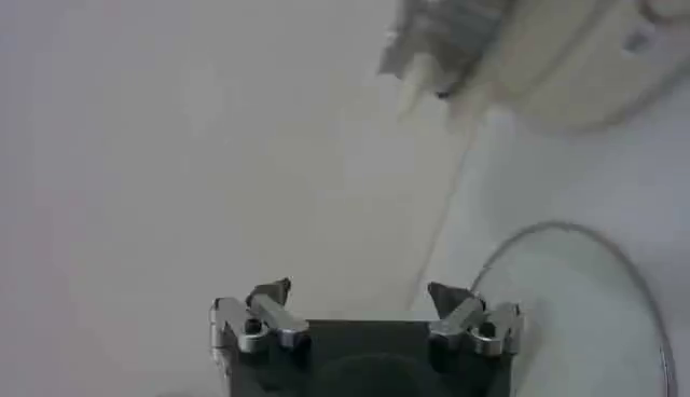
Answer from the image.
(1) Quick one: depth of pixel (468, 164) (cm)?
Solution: 64.1 cm
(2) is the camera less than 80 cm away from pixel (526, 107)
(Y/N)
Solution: Y
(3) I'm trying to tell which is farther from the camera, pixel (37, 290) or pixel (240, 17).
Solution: Pixel (37, 290)
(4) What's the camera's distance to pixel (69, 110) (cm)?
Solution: 66.6 cm
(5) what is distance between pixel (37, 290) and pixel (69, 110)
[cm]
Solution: 38.8 cm
